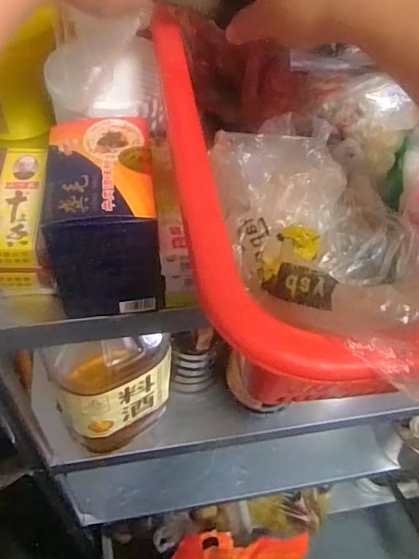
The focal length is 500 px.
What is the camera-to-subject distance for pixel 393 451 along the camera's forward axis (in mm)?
1175

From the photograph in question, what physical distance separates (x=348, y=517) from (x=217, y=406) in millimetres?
988

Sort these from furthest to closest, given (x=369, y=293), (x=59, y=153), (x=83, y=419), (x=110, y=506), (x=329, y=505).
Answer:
(x=329, y=505) → (x=110, y=506) → (x=83, y=419) → (x=59, y=153) → (x=369, y=293)

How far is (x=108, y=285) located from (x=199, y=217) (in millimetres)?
152

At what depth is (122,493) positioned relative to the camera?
3.500 feet

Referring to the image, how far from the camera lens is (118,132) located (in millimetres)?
390

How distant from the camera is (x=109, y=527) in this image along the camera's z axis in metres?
1.22

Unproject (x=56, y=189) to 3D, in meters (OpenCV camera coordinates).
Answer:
(-0.110, -0.065, 0.356)

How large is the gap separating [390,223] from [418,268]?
34 millimetres

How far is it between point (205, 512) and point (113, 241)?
3.807 feet

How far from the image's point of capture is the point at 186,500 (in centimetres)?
109.3

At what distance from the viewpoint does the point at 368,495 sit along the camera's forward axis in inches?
55.94

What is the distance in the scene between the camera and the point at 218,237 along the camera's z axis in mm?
271

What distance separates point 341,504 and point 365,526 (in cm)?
22.2

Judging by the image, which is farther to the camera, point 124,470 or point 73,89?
point 124,470

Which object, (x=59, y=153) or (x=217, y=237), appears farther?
(x=59, y=153)

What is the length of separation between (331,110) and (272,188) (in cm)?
14.6

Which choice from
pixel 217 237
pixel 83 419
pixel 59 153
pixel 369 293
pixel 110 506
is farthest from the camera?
pixel 110 506

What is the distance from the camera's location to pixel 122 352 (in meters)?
0.56

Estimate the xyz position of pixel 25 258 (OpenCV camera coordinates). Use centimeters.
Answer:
(-14.5, -1.8, 39.6)

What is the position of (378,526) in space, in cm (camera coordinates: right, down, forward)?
(49.6, 72.0, 156.3)

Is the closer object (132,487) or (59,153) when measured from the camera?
(59,153)

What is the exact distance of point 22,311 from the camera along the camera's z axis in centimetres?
44.0
